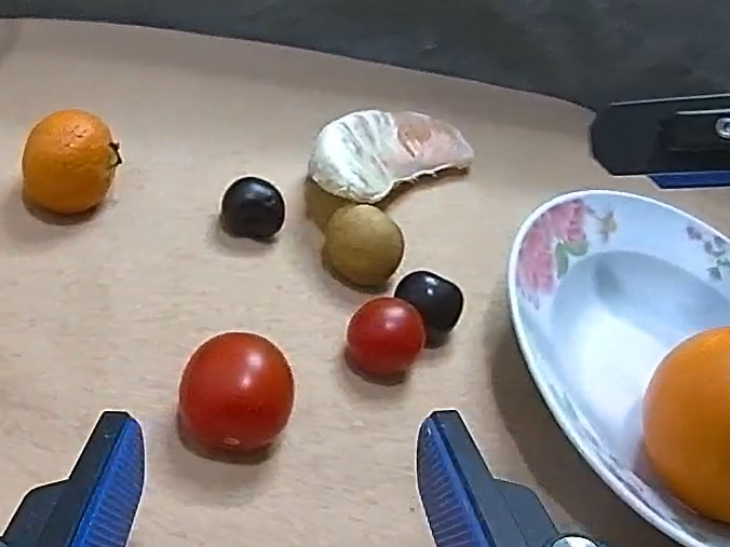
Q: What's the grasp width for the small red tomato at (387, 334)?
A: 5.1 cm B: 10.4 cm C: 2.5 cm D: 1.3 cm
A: C: 2.5 cm
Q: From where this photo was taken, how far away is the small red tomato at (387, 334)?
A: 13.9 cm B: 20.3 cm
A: B: 20.3 cm
